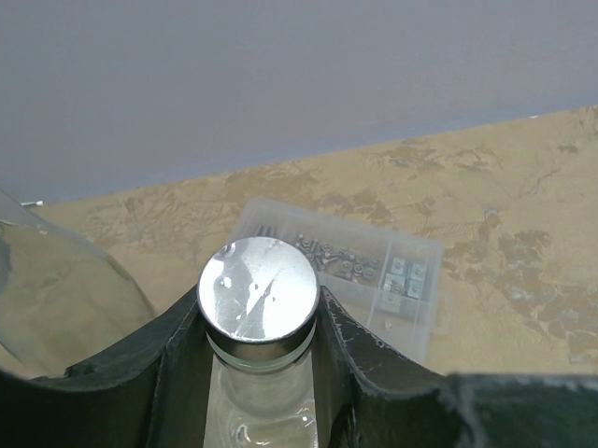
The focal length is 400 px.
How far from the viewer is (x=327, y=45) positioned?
1.403ft

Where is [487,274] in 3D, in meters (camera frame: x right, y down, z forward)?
(0.191, 0.052, 0.415)

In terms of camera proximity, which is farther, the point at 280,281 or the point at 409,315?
the point at 409,315

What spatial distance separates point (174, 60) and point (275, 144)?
0.519ft

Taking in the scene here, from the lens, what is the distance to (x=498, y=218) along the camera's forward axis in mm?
457

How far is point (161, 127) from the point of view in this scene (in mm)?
456

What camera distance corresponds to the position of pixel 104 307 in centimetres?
23.9

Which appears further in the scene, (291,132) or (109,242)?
(291,132)

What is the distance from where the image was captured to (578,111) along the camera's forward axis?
0.56 m

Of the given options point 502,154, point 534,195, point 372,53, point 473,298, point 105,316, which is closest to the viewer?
point 105,316

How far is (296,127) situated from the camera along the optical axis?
1.634 ft

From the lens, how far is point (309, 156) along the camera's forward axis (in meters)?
0.53

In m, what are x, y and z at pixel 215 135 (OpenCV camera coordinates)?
(-0.101, -0.106, 0.481)

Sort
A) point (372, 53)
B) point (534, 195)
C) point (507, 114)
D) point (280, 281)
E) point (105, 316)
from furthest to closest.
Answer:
point (507, 114) → point (534, 195) → point (372, 53) → point (105, 316) → point (280, 281)

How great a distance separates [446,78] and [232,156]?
0.915 feet

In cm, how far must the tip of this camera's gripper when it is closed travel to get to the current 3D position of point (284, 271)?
4.0

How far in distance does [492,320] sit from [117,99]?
0.44 m

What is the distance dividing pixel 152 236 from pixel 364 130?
295mm

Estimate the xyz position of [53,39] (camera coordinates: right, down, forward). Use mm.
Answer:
(-227, -170, 362)

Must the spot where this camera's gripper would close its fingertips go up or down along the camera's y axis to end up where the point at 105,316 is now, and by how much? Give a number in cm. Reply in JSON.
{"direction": "down", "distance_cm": 3.2}

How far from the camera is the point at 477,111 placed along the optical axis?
0.55m

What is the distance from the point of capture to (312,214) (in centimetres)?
41.3

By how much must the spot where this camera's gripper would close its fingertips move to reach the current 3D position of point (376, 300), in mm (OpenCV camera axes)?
(80, 42, 209)

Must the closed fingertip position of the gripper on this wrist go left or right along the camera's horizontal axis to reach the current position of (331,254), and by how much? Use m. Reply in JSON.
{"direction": "right", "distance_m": 0.043}

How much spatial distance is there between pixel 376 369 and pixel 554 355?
37.2cm

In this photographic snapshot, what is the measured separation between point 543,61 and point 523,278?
0.931 feet

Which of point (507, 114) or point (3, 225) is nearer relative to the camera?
point (3, 225)
